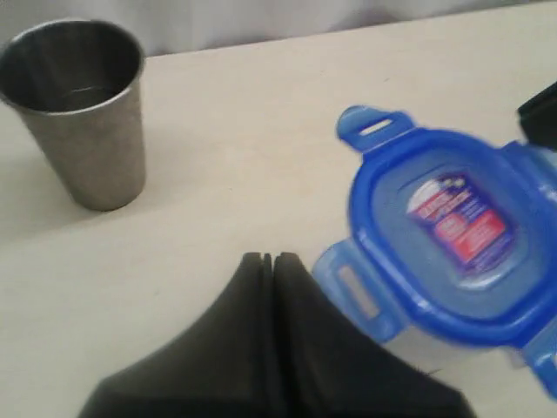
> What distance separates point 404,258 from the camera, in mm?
Approximately 158 millimetres.
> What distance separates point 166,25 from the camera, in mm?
Approximately 468 millimetres.
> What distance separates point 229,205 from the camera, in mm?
Approximately 373 millimetres.
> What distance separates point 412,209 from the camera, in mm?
Approximately 169 millimetres.
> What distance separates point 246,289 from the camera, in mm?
Approximately 101 millimetres.
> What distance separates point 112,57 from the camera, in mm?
Approximately 302 millimetres.
